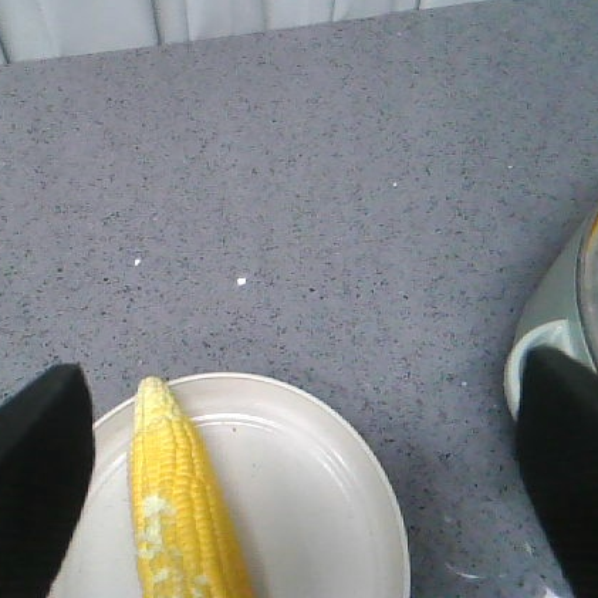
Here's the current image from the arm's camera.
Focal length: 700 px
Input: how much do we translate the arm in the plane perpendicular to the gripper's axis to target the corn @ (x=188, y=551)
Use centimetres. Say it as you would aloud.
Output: left by five centimetres; down by nineteen centimetres
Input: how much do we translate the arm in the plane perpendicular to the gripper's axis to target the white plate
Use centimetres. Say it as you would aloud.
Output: right by one centimetre; down by twenty-one centimetres
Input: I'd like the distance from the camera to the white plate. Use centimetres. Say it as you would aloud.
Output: thirty-nine centimetres
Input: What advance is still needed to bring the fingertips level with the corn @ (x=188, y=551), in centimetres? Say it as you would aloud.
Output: fifteen centimetres
